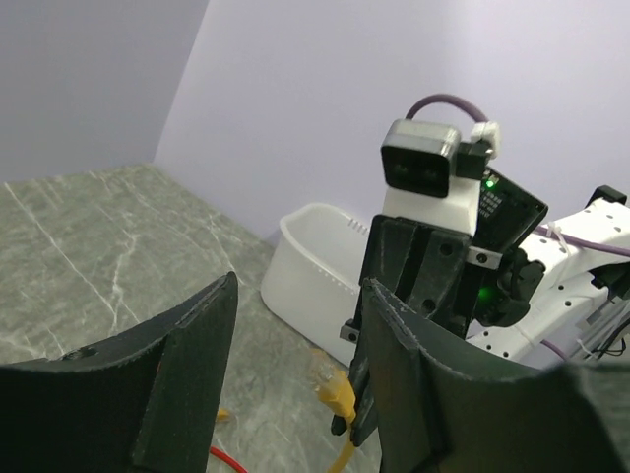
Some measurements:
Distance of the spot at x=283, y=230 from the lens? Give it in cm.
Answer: approx. 60.4 cm
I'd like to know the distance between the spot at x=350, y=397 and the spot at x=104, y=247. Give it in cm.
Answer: approx. 54.6 cm
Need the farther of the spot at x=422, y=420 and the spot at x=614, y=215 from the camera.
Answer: the spot at x=614, y=215
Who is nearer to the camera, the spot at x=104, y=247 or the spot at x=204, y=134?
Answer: the spot at x=104, y=247
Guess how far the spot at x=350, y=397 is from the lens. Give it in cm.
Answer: approx. 17.1 cm
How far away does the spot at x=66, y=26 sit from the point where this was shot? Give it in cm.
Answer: approx. 55.7 cm
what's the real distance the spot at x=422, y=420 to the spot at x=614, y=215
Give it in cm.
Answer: approx. 48.0 cm
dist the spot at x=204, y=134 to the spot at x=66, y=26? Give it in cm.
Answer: approx. 34.5 cm
